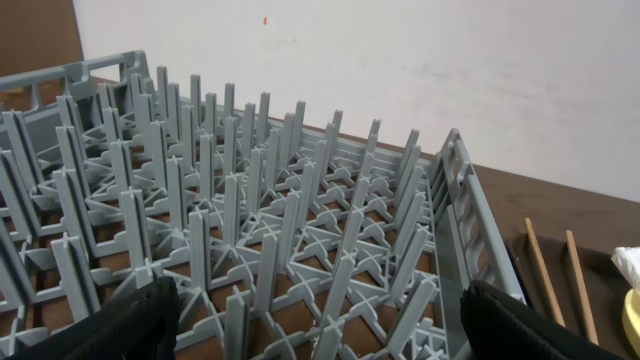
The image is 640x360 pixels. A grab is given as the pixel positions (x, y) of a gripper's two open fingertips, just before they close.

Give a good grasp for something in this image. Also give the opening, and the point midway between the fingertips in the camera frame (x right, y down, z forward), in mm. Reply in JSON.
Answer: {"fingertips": [[178, 161], [234, 162]], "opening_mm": 55, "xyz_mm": [-119, -19, 336]}

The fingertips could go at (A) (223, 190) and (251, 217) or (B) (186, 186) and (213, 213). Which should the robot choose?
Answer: A

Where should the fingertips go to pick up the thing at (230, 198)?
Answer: [[213, 214], [252, 198]]

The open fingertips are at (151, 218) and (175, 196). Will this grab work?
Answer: No

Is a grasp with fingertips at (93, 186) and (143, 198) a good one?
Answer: No

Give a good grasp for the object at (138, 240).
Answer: [[121, 237], [154, 213]]

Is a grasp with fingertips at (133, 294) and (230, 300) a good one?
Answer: No

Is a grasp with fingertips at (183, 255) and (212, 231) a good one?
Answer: Yes

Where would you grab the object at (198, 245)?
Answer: [[188, 263], [212, 228]]

